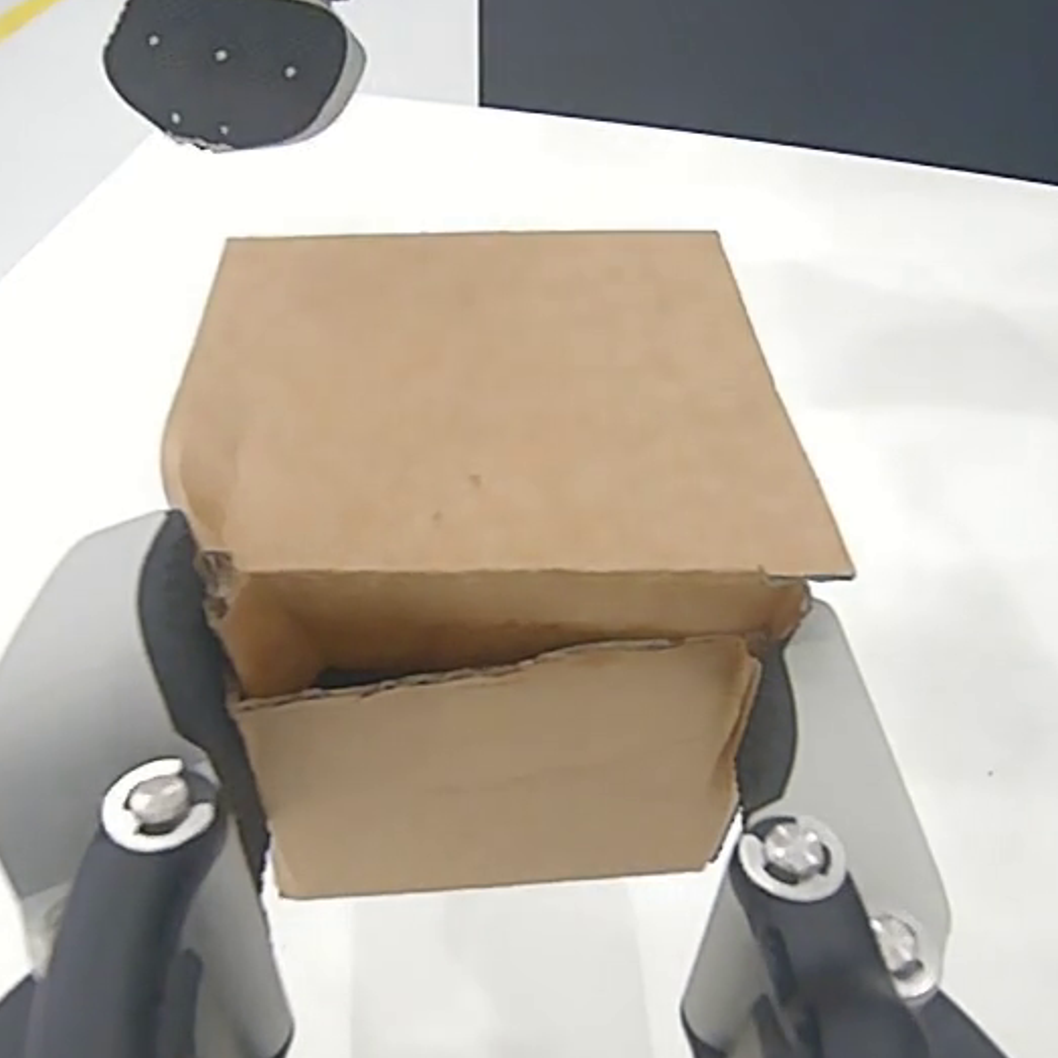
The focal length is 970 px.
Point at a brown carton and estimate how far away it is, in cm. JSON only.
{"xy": [504, 504], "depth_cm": 11.4}
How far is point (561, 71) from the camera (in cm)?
112.8
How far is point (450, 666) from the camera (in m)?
0.121
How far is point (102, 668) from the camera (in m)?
0.095
